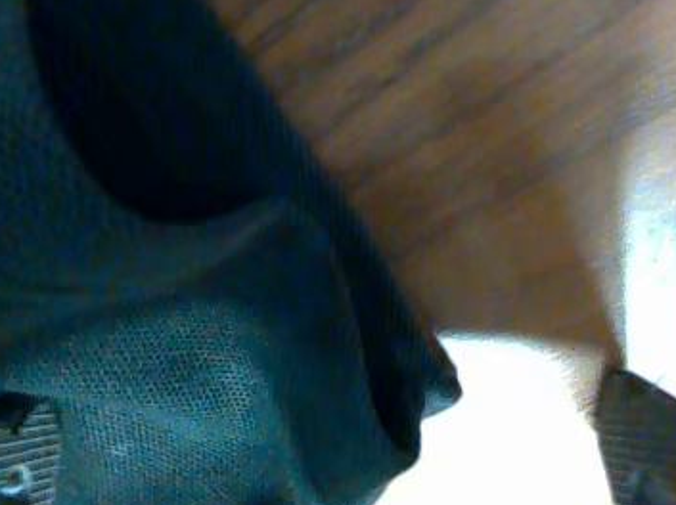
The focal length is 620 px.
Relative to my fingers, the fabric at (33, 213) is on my left.
